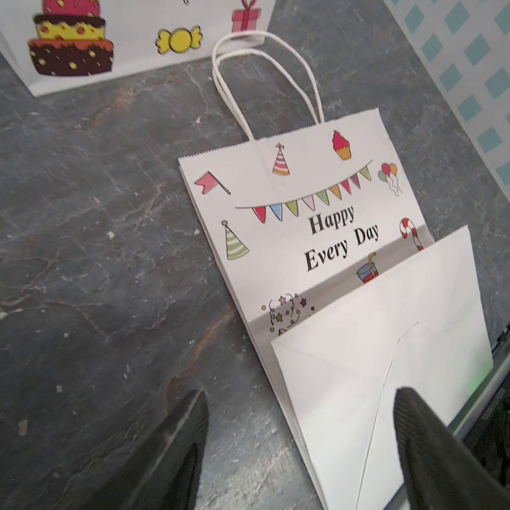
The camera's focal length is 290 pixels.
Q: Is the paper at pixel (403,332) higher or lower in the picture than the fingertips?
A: In the picture, the paper at pixel (403,332) appears higher than the fingertips.
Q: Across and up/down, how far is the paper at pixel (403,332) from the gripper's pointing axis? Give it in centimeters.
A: The sideways and vertical offset from the gripper's axis to the paper at pixel (403,332) is 9.0 cm right and 7.9 cm down.
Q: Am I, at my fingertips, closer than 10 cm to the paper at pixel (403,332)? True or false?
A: false
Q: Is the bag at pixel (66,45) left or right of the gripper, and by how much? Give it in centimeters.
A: Roughly 14.5 cm left for the bag at pixel (66,45).
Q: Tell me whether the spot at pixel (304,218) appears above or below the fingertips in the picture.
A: The spot at pixel (304,218) appears above the fingertips in the picture.
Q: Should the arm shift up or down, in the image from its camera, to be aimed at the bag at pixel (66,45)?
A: Up in the wrist-cam view.
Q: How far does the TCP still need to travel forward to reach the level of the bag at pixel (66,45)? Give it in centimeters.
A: Close to 15.2 cm.
